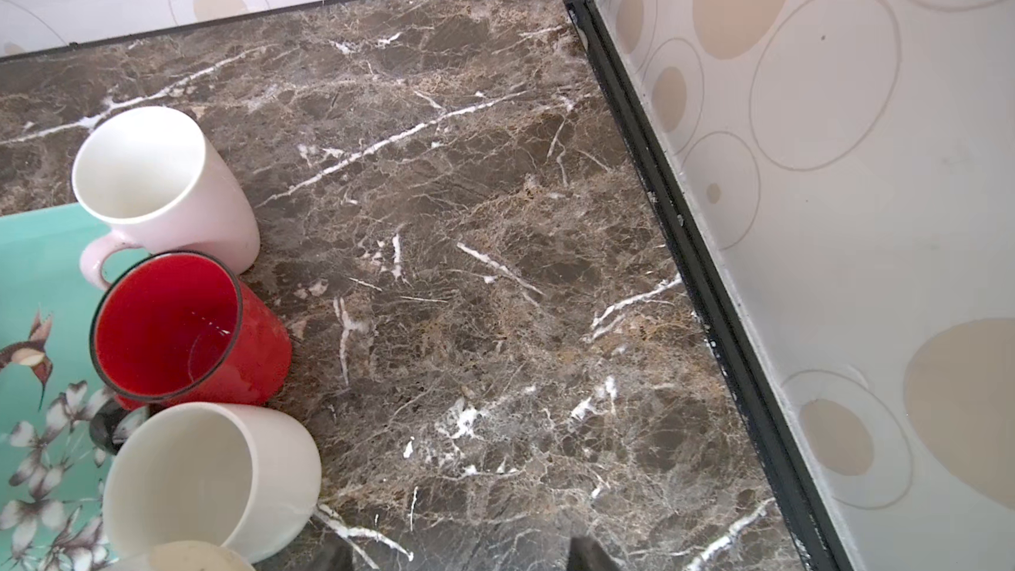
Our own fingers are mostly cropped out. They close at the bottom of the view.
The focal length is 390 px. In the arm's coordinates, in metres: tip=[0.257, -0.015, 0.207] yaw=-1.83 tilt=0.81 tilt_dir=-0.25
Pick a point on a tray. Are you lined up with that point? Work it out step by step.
Tray: pixel (0, 475)
Where the gripper would land if lowered vertically: (463, 513)
Error right in the picture ≈ -0.333 m
Error up in the picture ≈ 0.020 m
Picture right, in the arm's axes = (cos(yaw), sin(yaw)) = (cos(-1.83), sin(-1.83)) = (-0.256, -0.967)
Picture up, in the arm's axes = (-sin(yaw), cos(yaw)) = (0.967, -0.256)
Move = error right × picture right + error up × picture up = -0.333 × (-0.256, -0.967) + 0.020 × (0.967, -0.256) = (0.105, 0.317) m
New position = tip + move = (0.257, -0.015) + (0.105, 0.317) = (0.362, 0.302) m
Length of the move = √(0.105² + 0.317²) = 0.334 m
Lined up (within 0.02 m)? 0.334 ≥ 0.02, so no
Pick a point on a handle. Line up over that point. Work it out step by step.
Handle: pixel (106, 245)
Where the gripper would land if lowered vertically: (463, 513)
Error right in the picture ≈ -0.222 m
Error up in the picture ≈ 0.145 m
Picture right, in the arm's axes = (cos(yaw), sin(yaw)) = (cos(-1.83), sin(-1.83)) = (-0.256, -0.967)
Picture up, in the arm's axes = (-sin(yaw), cos(yaw)) = (0.967, -0.256)
Move = error right × picture right + error up × picture up = -0.222 × (-0.256, -0.967) + 0.145 × (0.967, -0.256) = (0.197, 0.178) m
New position = tip + move = (0.257, -0.015) + (0.197, 0.178) = (0.454, 0.163) m
Length of the move = √(0.197² + 0.178²) = 0.266 m
Lined up before moving (within 0.02 m)? 0.266 ≥ 0.02, so no
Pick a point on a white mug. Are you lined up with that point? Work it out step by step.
White mug: pixel (157, 186)
Where the gripper would land if lowered vertically: (463, 513)
Error right in the picture ≈ -0.220 m
Error up in the picture ≈ 0.203 m
Picture right, in the arm's axes = (cos(yaw), sin(yaw)) = (cos(-1.83), sin(-1.83)) = (-0.256, -0.967)
Picture up, in the arm's axes = (-sin(yaw), cos(yaw)) = (0.967, -0.256)
Move = error right × picture right + error up × picture up = -0.220 × (-0.256, -0.967) + 0.203 × (0.967, -0.256) = (0.253, 0.161) m
New position = tip + move = (0.257, -0.015) + (0.253, 0.161) = (0.510, 0.146) m
Length of the move = √(0.253² + 0.161²) = 0.300 m
Lined up (within 0.02 m)? 0.300 ≥ 0.02, so no
